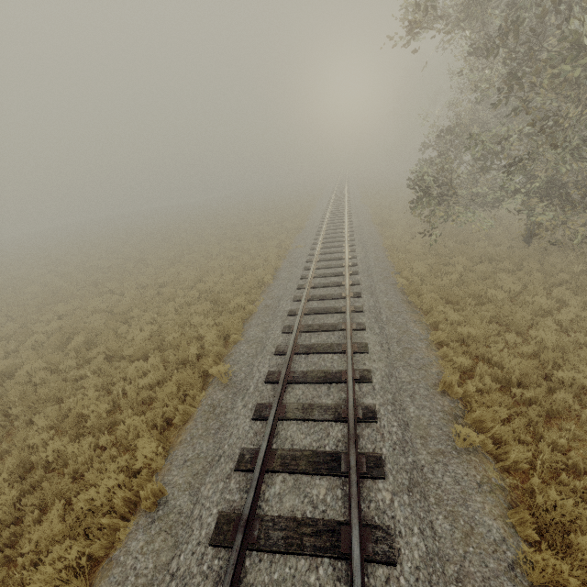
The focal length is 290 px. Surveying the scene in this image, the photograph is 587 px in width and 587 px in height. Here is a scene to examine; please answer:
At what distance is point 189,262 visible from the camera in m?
19.4

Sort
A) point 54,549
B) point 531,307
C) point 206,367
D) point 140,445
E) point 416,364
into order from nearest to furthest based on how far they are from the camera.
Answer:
point 54,549
point 140,445
point 416,364
point 206,367
point 531,307

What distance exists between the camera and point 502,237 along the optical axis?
14.8m

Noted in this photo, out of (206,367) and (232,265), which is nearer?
(206,367)

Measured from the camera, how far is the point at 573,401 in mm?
6039

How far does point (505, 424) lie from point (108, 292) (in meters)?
18.0

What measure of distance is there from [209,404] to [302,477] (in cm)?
298

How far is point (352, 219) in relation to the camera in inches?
886

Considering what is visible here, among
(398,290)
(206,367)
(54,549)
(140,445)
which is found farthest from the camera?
(398,290)

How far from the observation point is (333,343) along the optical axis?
7.99m

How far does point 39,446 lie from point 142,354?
324 centimetres

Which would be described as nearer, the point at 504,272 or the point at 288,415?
the point at 288,415

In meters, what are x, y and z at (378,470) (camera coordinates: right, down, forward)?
(1.35, 2.81, 4.68)

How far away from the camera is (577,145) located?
323 inches

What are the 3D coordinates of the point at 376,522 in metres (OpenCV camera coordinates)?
(1.15, 3.18, 4.07)

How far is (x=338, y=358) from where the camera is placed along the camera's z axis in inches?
294

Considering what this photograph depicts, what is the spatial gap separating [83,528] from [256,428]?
3282 mm

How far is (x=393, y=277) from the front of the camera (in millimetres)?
12078

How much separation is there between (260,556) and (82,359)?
350 inches

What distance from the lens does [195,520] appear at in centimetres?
449

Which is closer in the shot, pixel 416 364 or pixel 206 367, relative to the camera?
pixel 416 364
